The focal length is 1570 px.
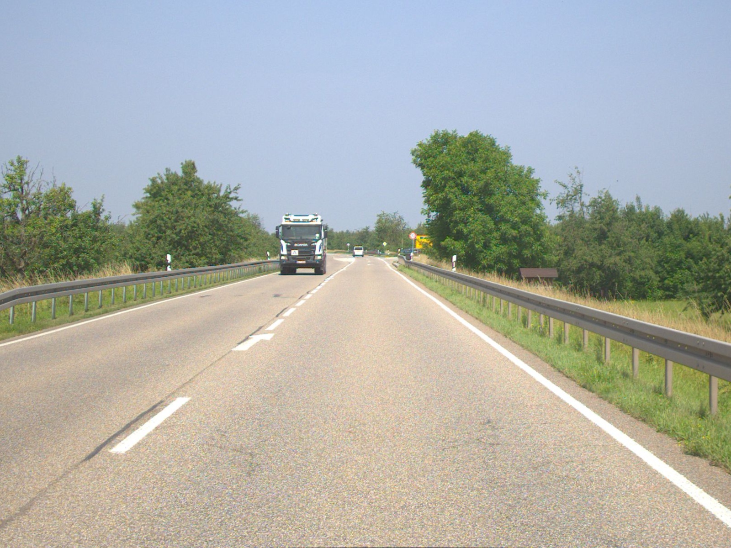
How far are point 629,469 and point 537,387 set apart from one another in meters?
6.33

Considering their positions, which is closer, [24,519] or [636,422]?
[24,519]

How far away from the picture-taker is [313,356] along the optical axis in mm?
21713

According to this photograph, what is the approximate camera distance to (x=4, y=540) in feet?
26.3

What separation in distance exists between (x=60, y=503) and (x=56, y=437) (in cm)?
319

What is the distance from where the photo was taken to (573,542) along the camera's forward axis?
8134 millimetres

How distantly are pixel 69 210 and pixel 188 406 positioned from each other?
50928 millimetres

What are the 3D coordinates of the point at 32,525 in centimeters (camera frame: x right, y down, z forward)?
(-179, 134, 846)

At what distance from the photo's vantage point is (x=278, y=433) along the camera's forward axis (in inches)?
498

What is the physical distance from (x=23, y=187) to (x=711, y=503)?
152 ft

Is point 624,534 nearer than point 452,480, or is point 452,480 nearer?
point 624,534

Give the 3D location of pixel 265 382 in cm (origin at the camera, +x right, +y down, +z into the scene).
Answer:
(-111, 119, 1736)

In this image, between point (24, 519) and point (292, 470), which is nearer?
point (24, 519)

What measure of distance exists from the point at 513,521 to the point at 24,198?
151 feet

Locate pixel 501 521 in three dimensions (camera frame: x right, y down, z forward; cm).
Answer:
(75, 136, 865)

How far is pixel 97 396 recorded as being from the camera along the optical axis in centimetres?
1577

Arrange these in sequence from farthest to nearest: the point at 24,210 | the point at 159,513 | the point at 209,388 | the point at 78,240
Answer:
the point at 78,240, the point at 24,210, the point at 209,388, the point at 159,513

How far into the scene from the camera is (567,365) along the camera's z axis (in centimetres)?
2003

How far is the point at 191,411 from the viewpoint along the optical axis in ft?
46.9

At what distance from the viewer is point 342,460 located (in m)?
11.2

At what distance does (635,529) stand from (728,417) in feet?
17.5

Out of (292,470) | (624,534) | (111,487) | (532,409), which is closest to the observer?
(624,534)

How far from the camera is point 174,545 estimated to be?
26.2ft
